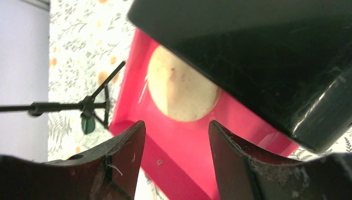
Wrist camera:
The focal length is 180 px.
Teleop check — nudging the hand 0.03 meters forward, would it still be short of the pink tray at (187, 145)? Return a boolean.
False

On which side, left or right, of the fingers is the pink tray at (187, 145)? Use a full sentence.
The side of the gripper that the pink tray at (187, 145) is on is the right.

